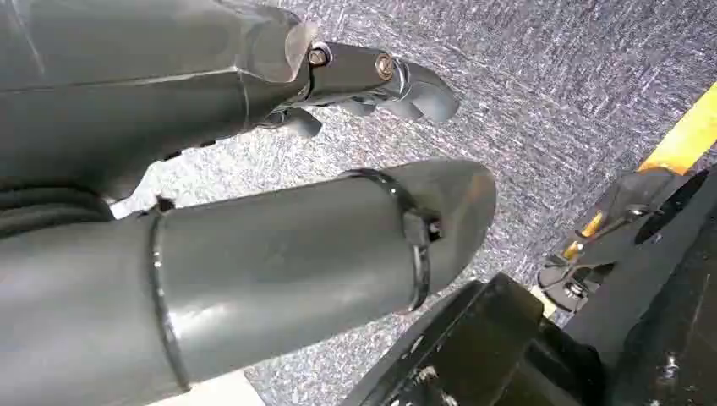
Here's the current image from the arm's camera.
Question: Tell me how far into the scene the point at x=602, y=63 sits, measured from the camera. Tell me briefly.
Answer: 18.3 in, roughly.

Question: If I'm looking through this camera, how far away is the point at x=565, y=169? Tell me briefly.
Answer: It's 20.1 in away.

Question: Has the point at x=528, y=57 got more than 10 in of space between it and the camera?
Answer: yes

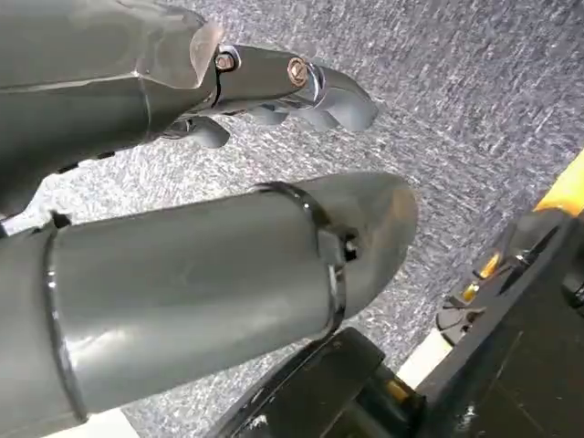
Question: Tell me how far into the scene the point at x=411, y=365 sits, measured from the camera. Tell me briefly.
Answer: 24.3 in, roughly.

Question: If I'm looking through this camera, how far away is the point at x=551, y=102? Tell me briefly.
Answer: It's 19.1 in away.

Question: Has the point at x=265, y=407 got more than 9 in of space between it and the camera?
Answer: no

